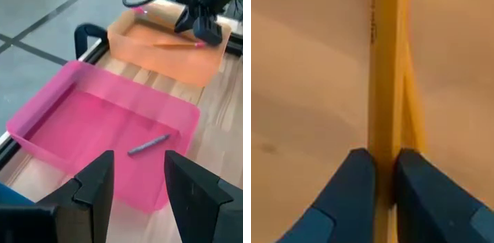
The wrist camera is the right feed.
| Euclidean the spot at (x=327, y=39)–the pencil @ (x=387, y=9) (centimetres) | 9.6 |
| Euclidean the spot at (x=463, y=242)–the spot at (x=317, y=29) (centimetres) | 13.5 |
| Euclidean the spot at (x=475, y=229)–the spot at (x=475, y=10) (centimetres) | 15.9 |
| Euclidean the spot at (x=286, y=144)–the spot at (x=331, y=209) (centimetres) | 10.7 |
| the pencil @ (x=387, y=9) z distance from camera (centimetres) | 9.3 |
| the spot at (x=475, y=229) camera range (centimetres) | 7.0 |
